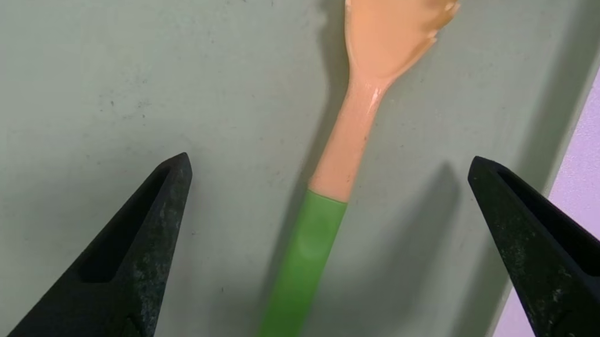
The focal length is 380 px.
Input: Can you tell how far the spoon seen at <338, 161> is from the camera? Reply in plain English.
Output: Roughly 12.0 centimeters from the viewpoint.
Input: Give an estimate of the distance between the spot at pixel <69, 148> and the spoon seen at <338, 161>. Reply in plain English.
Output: About 9.3 centimeters.
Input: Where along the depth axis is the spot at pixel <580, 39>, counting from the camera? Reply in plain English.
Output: 13.2 centimeters or so.
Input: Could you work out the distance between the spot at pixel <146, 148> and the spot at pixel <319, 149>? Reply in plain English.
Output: Looks like 6.0 centimeters.
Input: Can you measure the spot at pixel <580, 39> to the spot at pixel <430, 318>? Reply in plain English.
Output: About 11.5 centimeters, straight-line.
